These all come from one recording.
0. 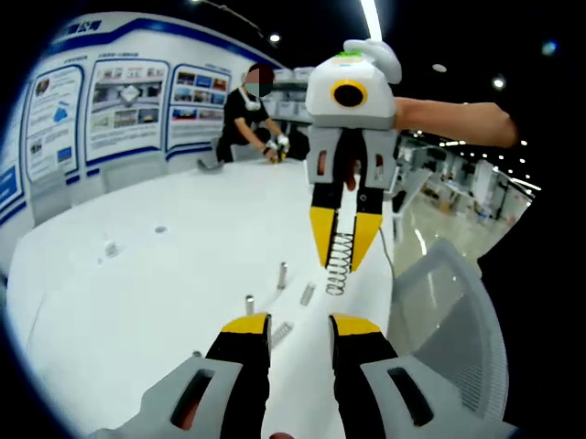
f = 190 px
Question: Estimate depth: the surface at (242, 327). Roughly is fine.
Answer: 8 cm

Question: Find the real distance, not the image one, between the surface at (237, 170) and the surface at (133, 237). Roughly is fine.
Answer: 89 cm

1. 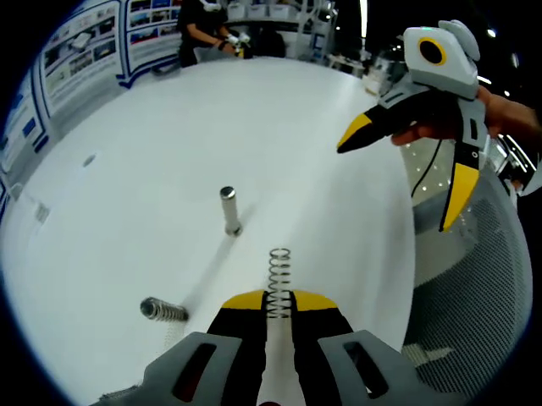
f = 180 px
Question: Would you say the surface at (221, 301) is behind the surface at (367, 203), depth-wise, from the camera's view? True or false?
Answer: false

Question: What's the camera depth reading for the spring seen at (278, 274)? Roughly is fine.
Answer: 15 cm

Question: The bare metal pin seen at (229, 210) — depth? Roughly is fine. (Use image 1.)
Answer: 14 cm

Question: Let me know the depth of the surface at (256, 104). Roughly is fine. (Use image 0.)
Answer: 133 cm

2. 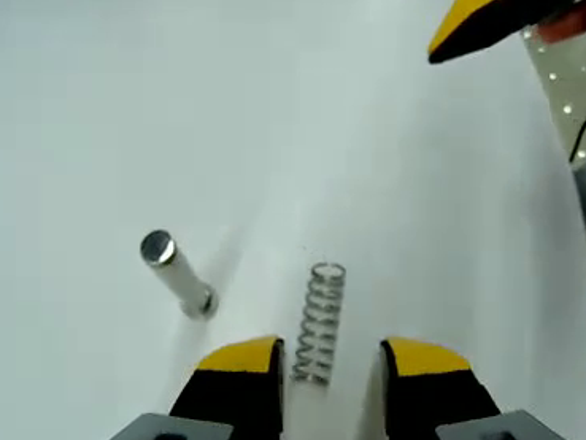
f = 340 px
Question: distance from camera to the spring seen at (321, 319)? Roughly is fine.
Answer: 14 cm

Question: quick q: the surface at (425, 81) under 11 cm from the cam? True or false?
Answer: false

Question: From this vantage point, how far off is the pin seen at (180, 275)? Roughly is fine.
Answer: 11 cm

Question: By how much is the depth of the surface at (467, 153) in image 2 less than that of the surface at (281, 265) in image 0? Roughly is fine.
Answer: 14 cm

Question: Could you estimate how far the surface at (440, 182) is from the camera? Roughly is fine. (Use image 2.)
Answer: 18 cm

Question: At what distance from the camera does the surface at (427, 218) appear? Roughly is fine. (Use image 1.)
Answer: 20 cm

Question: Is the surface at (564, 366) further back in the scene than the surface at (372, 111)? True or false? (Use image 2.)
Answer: false

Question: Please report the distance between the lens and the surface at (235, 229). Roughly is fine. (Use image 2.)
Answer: 17 cm

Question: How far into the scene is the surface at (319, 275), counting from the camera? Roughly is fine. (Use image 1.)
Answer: 16 cm

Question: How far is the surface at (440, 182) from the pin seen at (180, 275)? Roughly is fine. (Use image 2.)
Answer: 15 cm

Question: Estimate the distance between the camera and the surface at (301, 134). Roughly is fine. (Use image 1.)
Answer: 30 cm

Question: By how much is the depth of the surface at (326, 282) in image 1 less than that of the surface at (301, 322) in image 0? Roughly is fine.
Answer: 14 cm

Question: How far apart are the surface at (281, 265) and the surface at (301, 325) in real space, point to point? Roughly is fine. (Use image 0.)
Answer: 11 cm

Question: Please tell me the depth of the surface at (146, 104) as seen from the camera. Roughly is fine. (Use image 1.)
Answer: 38 cm

